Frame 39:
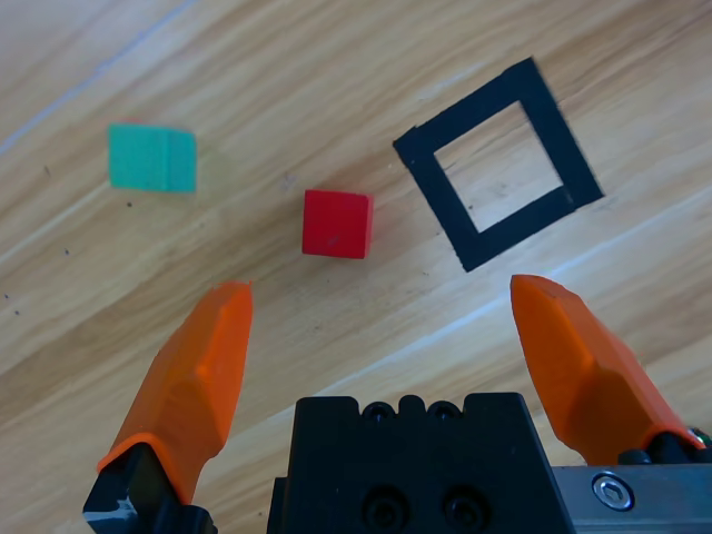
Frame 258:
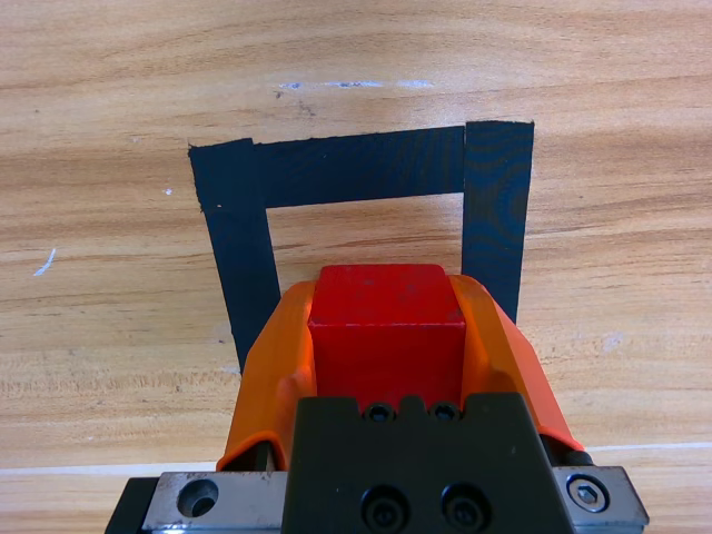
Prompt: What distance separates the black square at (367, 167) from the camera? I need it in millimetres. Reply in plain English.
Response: Maybe 133 millimetres.

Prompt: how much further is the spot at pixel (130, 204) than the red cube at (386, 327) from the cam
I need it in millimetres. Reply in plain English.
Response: About 28 millimetres further away.

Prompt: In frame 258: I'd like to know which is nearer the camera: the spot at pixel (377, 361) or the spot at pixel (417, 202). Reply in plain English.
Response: The spot at pixel (377, 361), by the look of it.

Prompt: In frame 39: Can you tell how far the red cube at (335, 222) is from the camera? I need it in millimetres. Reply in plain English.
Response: I'd estimate 269 millimetres.

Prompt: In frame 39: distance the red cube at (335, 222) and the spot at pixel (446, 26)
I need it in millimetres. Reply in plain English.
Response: 146 millimetres

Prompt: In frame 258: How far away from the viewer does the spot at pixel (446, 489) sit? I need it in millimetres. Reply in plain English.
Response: It's roughly 64 millimetres from the lens.

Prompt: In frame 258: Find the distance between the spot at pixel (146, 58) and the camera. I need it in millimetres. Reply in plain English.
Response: Maybe 122 millimetres.

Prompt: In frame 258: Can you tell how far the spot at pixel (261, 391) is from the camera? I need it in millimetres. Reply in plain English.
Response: About 95 millimetres from the camera.

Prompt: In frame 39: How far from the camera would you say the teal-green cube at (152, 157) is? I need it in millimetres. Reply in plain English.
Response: Looks like 276 millimetres.

